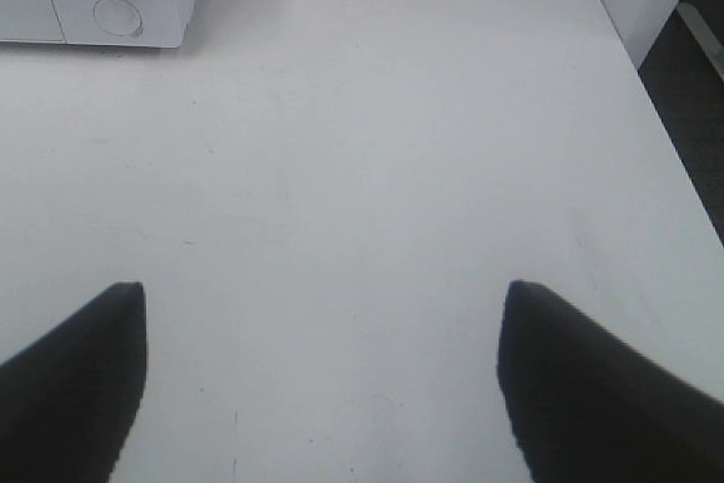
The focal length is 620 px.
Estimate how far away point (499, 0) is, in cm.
61.1
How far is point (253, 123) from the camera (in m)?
0.49
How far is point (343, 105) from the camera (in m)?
0.50
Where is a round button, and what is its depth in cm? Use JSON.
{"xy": [116, 16], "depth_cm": 48.8}
